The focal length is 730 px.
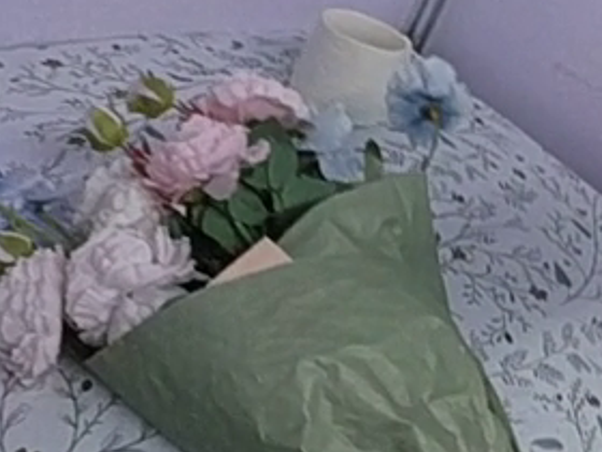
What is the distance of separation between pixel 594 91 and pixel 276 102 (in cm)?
56.5

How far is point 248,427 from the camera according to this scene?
31.6 centimetres

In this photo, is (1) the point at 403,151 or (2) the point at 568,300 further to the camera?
(1) the point at 403,151

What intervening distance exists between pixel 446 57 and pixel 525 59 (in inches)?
4.92

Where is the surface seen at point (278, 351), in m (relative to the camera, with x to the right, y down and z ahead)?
(-0.010, 0.055, 0.322)

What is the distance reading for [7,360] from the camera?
36.0 centimetres

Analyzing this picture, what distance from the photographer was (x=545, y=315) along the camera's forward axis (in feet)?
1.84

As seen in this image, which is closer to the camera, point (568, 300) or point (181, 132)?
point (181, 132)

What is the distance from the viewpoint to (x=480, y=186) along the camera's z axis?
0.70 metres

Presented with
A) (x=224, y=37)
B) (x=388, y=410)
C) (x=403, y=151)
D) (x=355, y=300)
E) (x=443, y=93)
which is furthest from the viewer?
(x=224, y=37)

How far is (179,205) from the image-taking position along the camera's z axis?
0.40 m

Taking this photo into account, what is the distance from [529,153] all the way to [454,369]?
51.8 cm

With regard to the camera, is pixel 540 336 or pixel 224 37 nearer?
pixel 540 336

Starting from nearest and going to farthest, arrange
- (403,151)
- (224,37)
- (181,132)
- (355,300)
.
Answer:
(355,300) → (181,132) → (403,151) → (224,37)

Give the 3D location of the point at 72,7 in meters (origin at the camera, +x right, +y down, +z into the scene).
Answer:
(-0.218, -0.205, 0.653)

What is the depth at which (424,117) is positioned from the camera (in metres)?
0.52

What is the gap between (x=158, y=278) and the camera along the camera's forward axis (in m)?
0.34

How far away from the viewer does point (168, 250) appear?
350 millimetres

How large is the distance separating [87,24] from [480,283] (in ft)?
1.44

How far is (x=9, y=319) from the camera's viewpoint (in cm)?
34.3

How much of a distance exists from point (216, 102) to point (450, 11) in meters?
0.64

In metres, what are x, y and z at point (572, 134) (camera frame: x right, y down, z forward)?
(0.338, -0.120, 0.875)

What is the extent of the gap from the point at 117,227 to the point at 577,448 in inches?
12.80
